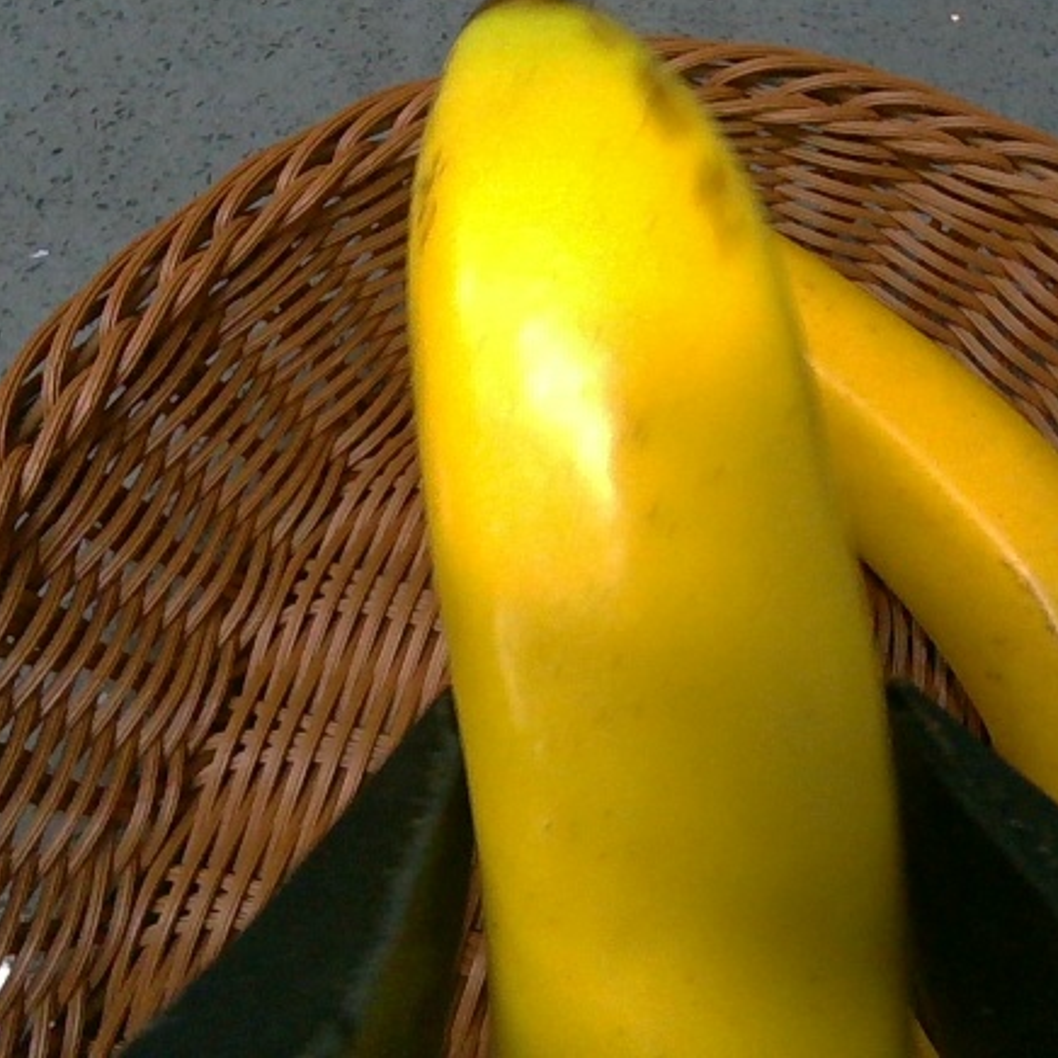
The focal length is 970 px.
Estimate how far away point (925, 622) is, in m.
0.212
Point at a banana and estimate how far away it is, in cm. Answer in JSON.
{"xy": [668, 675], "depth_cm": 7.1}
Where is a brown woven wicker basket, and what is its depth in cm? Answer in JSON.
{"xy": [117, 670], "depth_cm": 18.4}
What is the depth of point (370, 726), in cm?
20.5
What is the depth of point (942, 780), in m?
0.082
